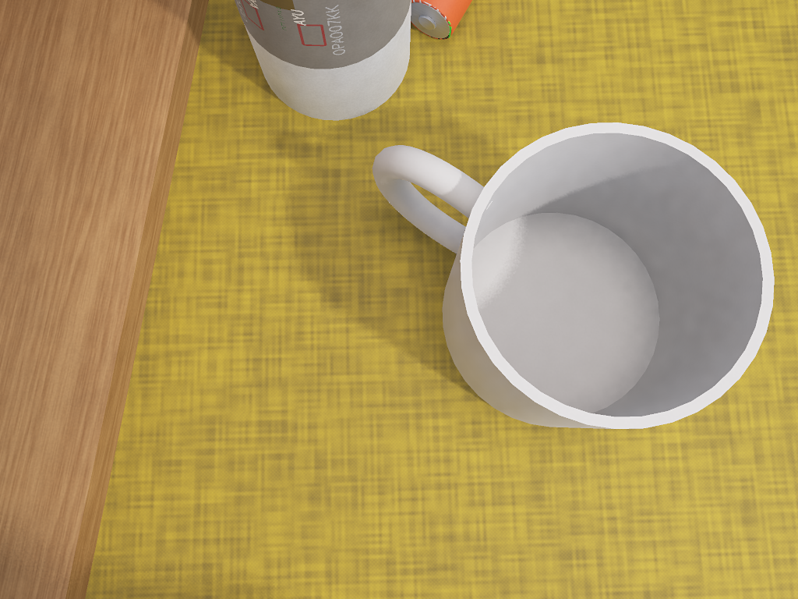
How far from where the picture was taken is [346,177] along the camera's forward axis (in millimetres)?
266

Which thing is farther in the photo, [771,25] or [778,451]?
[771,25]

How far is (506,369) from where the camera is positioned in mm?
177

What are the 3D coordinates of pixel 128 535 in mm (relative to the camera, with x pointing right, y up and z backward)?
(-95, -83, -243)

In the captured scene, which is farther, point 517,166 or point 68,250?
point 68,250

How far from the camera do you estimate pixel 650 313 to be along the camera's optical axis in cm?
25.3

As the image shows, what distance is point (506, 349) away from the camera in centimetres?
25.0

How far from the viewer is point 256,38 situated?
0.229 m

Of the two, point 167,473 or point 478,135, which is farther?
point 478,135

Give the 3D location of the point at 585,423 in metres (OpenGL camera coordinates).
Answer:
(0.047, -0.031, -0.174)

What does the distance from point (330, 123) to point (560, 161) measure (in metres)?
0.103

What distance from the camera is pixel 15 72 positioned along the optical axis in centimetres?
25.6

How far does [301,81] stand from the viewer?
24.2 centimetres

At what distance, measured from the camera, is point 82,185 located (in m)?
0.249

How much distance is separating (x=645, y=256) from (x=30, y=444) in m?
0.224

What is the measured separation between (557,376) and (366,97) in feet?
0.409

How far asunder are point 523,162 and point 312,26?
0.076 m
